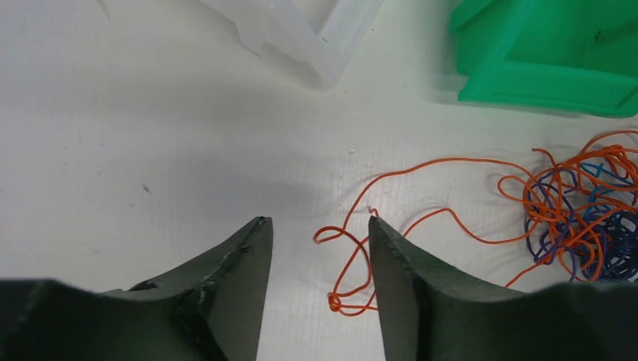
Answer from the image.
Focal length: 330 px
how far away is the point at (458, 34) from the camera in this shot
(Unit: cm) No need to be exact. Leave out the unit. 23
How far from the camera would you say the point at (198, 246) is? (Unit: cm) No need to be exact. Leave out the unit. 22
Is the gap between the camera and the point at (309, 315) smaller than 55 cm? yes
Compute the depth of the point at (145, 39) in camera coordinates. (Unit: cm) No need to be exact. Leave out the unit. 21
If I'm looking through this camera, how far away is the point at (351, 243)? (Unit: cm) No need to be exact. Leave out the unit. 23
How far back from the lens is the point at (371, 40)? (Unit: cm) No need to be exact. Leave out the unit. 23
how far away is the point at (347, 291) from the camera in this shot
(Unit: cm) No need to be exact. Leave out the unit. 23
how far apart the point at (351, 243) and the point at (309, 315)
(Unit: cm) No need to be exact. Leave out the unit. 6
